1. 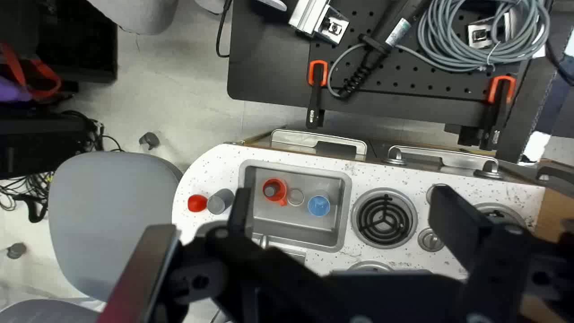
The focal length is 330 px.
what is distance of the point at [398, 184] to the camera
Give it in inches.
~26.6 inches
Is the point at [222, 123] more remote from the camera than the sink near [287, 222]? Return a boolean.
true
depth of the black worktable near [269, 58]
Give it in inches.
~22.8 inches
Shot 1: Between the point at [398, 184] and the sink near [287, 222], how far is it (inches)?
~11.2 inches
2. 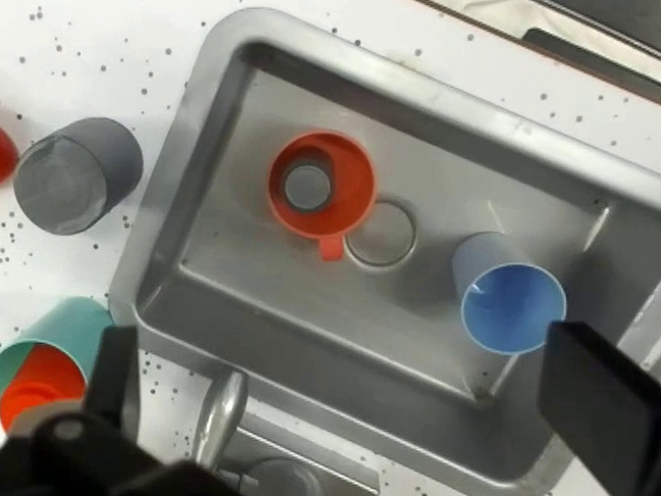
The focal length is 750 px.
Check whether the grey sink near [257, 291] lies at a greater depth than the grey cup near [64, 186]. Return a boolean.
true
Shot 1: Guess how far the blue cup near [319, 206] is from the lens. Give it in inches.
~27.9 inches
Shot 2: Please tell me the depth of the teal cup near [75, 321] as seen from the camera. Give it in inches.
~14.1 inches
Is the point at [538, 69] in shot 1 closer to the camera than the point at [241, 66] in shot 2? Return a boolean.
false
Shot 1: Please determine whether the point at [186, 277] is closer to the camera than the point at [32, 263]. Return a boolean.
true
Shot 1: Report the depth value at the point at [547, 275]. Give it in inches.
~4.4 inches
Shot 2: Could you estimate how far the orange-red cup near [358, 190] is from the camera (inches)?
~15.2 inches
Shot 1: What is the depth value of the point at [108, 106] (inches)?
~58.3 inches
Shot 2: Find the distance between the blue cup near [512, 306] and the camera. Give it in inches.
~14.3 inches
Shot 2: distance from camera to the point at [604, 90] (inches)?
~13.5 inches
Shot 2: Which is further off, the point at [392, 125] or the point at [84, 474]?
the point at [392, 125]
